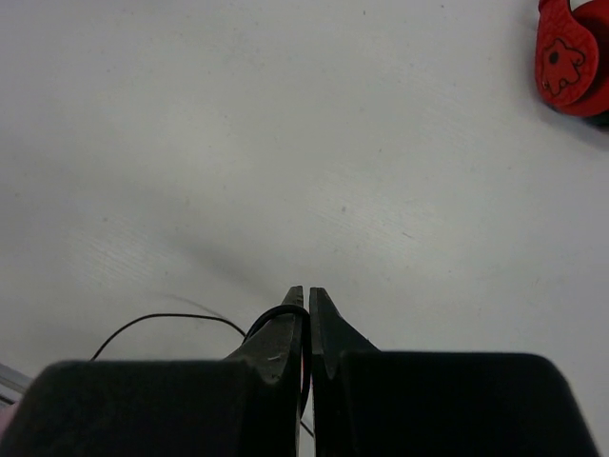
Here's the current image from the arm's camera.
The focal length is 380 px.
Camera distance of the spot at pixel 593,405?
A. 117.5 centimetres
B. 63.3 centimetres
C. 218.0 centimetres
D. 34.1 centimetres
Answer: D
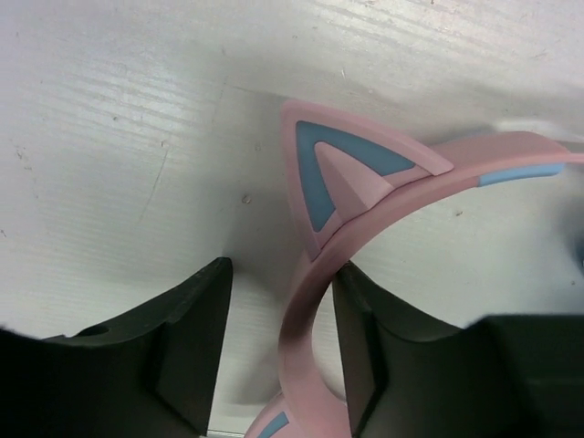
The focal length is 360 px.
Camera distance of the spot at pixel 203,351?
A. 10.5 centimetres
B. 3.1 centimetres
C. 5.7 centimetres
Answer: A
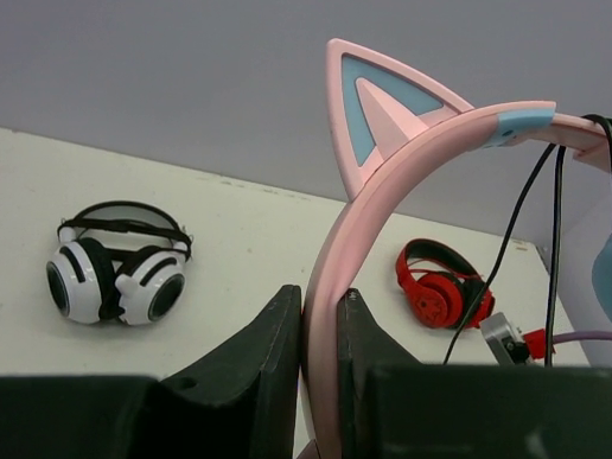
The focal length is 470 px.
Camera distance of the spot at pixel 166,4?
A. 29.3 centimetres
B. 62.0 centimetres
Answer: B
